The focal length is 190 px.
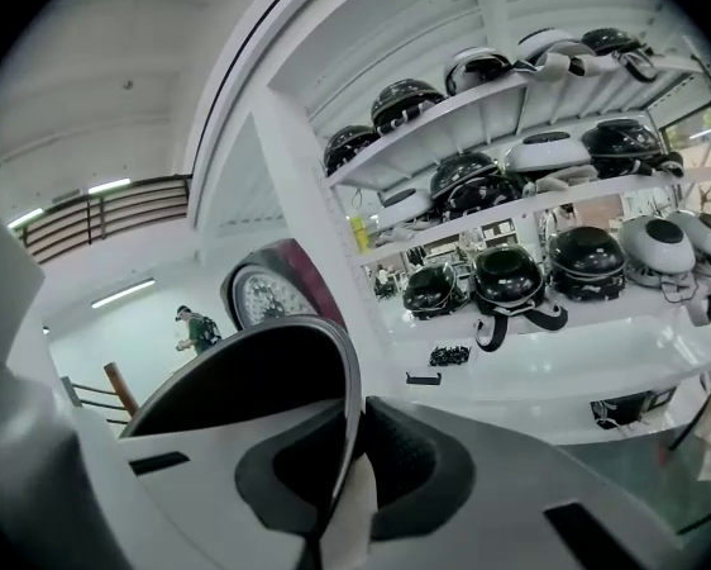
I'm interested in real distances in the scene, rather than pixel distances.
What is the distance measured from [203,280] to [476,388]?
4.865 meters

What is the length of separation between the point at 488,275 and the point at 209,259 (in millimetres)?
4906

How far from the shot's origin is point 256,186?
2.321 metres

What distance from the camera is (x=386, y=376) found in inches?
41.13

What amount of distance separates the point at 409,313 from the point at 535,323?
0.715 m

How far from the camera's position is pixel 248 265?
268mm

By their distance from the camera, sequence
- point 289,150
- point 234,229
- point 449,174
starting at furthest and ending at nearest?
1. point 234,229
2. point 289,150
3. point 449,174

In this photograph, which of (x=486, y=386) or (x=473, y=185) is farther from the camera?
(x=486, y=386)

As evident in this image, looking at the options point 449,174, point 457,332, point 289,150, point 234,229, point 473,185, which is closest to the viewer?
point 473,185

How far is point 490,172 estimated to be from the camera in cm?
56.5

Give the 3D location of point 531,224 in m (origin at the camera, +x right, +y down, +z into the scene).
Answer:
(4.445, -1.651, 3.758)

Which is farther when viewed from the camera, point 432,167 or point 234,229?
point 234,229

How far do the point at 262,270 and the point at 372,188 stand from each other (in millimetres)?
1201

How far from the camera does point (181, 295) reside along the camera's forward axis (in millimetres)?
3164

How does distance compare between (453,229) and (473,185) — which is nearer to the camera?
(473,185)

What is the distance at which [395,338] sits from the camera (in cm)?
98.6

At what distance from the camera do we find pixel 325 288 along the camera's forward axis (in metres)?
0.233

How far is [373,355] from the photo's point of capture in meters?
1.039

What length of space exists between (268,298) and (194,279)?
455.3cm

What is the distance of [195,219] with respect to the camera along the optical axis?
7.606 ft

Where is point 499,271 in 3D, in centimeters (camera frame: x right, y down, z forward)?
(60.3, -6.8, 69.5)

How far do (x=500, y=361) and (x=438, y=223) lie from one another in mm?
892

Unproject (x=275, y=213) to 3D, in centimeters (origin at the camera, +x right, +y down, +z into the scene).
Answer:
(-152.2, -138.1, 344.0)
